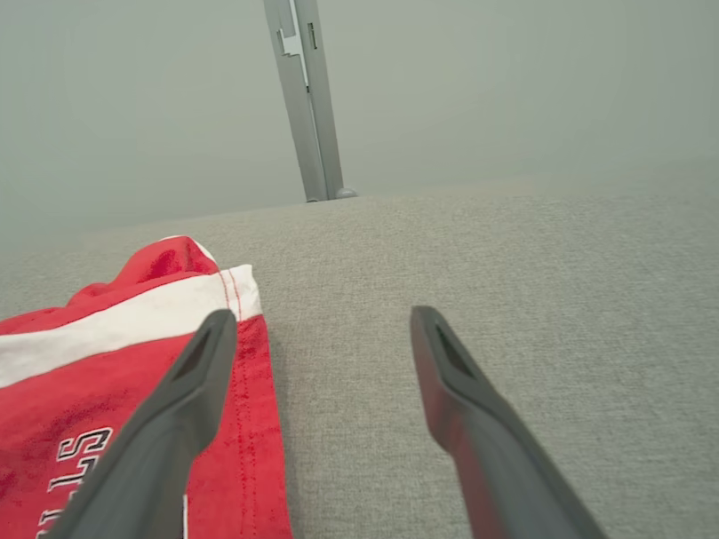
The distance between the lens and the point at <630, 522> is 0.165m.
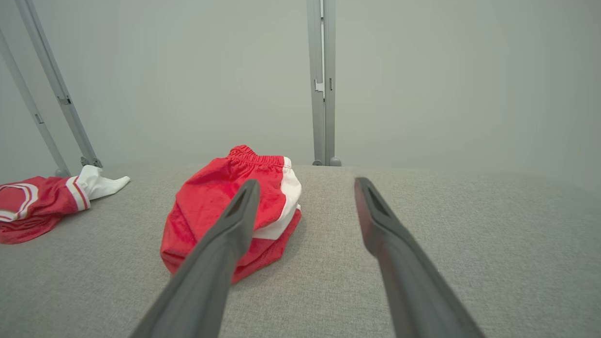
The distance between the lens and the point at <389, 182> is 0.413m.
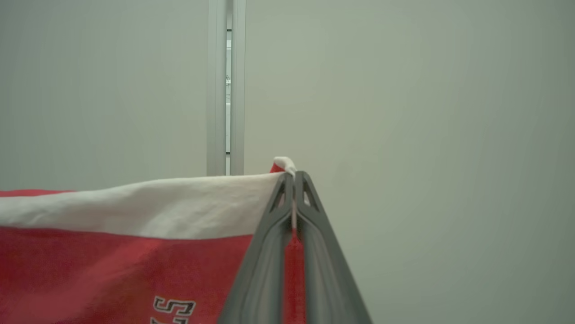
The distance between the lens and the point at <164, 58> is 0.503m.
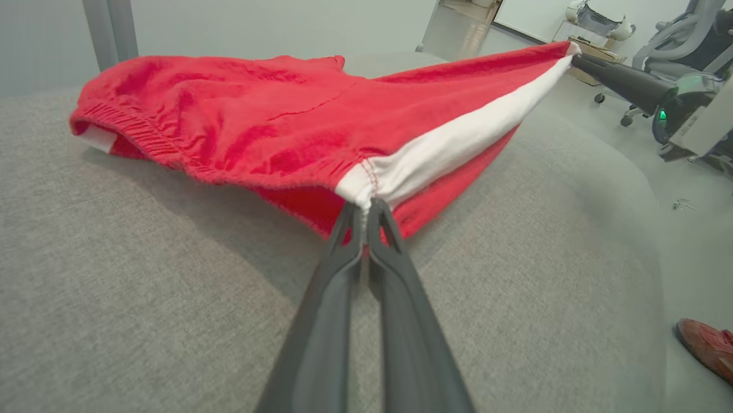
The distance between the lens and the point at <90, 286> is 0.122m.
